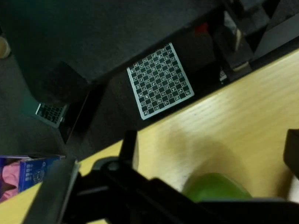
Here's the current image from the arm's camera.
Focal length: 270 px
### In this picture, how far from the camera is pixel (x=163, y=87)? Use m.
1.014 metres

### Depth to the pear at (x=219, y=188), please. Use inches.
9.0 inches

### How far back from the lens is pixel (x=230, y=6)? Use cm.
14.4 centimetres

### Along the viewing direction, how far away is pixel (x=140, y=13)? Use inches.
7.7 inches

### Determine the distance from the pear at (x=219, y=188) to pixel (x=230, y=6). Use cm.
15.0 centimetres

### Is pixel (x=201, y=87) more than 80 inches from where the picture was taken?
no

